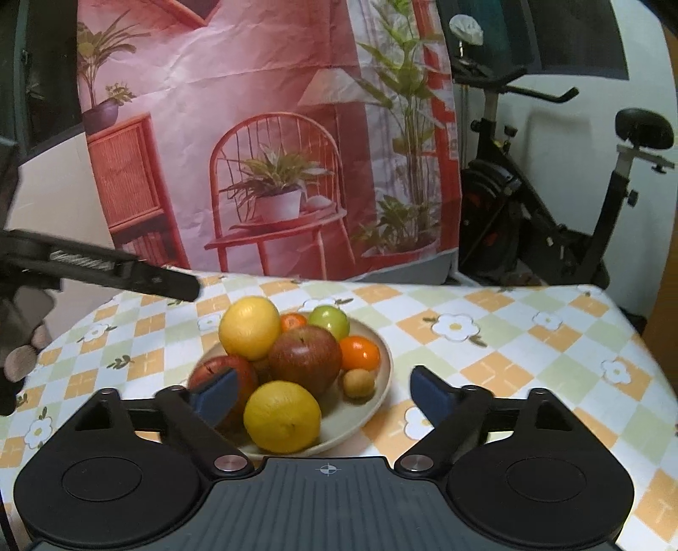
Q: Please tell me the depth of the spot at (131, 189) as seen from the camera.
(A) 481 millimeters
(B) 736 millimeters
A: (B) 736 millimeters
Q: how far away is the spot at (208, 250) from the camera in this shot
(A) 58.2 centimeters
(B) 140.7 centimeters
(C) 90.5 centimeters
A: (C) 90.5 centimeters
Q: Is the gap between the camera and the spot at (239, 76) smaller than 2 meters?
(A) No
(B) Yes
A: (B) Yes
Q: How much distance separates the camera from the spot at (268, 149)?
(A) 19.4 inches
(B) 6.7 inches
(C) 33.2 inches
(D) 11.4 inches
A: (C) 33.2 inches
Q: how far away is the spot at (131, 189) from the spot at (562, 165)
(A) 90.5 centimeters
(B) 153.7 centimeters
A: (B) 153.7 centimeters
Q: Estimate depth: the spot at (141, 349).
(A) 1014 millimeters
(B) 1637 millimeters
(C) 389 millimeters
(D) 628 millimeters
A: (C) 389 millimeters
